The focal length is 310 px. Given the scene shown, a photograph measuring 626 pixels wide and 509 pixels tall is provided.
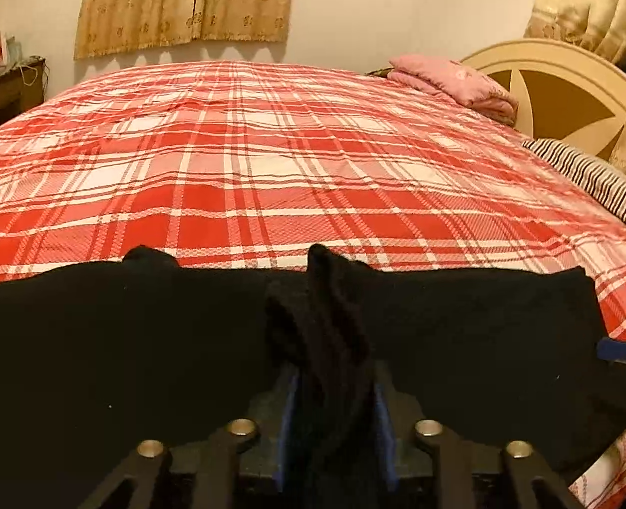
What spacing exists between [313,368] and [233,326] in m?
0.035

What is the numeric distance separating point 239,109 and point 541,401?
48.1 centimetres

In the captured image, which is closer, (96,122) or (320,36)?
(96,122)

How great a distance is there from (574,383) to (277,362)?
17.3 cm

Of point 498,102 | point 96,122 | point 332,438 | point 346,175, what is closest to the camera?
point 332,438

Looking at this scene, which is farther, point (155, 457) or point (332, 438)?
point (332, 438)

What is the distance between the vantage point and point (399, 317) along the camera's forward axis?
0.134 meters

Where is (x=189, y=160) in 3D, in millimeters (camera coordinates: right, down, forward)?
(-114, -89, 258)

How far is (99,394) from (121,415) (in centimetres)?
1.3

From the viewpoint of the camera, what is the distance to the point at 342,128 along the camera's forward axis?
402mm

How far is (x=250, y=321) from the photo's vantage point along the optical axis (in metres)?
0.118

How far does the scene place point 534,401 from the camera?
113 mm

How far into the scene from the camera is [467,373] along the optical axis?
0.123m

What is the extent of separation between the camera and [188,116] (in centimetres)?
36.8

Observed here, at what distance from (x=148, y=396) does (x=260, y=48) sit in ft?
7.469

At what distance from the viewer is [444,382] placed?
119mm

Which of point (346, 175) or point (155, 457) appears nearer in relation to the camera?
point (155, 457)

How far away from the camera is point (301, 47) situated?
5.990ft

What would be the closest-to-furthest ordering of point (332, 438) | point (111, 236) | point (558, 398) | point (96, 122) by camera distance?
point (332, 438) → point (558, 398) → point (111, 236) → point (96, 122)

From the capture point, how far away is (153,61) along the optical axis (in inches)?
63.55

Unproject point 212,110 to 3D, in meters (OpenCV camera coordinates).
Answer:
(-0.149, -0.215, 0.402)

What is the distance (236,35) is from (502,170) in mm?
1969

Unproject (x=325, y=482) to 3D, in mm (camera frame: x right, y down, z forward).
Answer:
(3, 77, 83)
